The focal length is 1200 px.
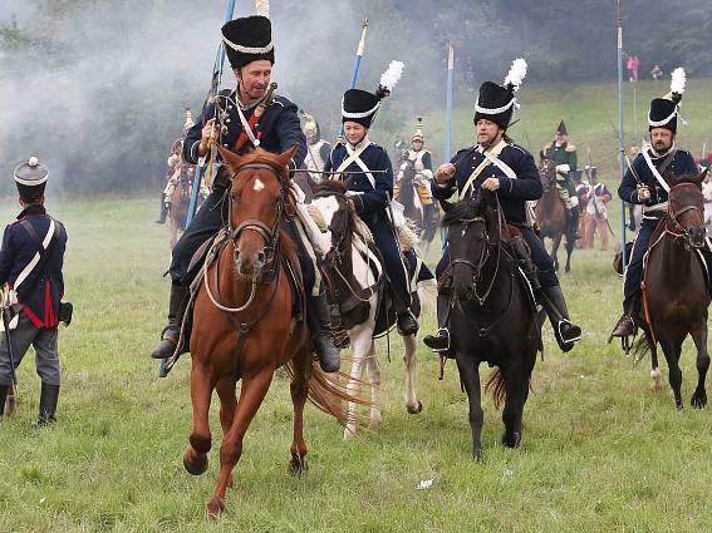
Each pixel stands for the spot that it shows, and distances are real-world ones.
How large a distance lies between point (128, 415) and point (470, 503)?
3587 mm

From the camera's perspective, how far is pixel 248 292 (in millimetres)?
6802

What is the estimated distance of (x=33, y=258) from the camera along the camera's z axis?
29.5 ft

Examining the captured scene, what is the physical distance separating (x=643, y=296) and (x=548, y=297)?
1.99m

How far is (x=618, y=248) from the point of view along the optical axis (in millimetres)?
18738

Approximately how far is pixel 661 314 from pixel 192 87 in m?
33.4

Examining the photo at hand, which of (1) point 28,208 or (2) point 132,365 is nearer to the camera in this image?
(1) point 28,208

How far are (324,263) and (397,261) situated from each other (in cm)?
148

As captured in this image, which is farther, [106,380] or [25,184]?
[106,380]

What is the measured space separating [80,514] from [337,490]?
1.57 m

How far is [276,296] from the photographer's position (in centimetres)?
698

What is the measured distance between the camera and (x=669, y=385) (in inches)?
449

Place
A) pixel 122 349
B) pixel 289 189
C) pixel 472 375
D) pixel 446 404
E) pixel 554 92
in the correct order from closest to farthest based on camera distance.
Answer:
pixel 289 189
pixel 472 375
pixel 446 404
pixel 122 349
pixel 554 92

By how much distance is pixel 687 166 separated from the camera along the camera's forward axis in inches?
425

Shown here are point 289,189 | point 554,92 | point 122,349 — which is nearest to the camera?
point 289,189

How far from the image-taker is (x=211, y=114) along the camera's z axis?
25.1 ft

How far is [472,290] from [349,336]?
1.47 m

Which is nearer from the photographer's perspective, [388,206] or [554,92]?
[388,206]

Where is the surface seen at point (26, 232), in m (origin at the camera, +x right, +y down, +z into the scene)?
(-2.47, -0.25, 8.97)

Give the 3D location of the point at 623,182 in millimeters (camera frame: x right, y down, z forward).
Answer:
(2453, -772, 10996)

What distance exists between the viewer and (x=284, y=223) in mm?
7369

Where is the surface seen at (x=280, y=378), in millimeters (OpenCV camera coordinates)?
(-736, 1091, 11692)

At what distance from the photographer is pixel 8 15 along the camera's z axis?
47841 mm
